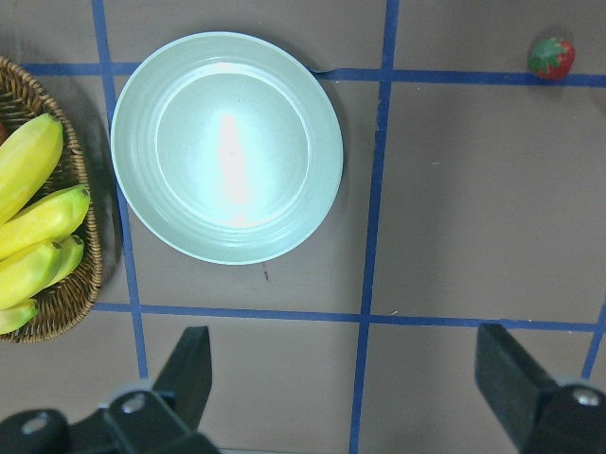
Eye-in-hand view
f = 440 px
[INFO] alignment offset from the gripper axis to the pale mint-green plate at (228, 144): Left: 8.9 cm, up: 6.1 cm
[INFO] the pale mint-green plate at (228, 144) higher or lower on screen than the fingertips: Higher
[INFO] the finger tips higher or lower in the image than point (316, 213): Lower
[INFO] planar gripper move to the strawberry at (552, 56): Right: 16.6 cm, up: 12.8 cm
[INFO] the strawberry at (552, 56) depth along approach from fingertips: 20.8 cm
